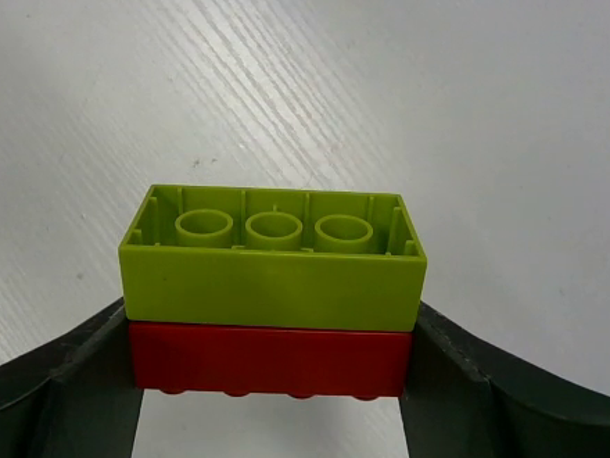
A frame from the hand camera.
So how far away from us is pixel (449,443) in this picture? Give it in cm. around 9.7cm
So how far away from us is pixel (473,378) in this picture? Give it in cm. around 8.7cm
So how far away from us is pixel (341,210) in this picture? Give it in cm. around 13.7cm
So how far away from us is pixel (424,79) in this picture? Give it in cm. around 24.8cm
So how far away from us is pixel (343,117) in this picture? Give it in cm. around 24.2cm
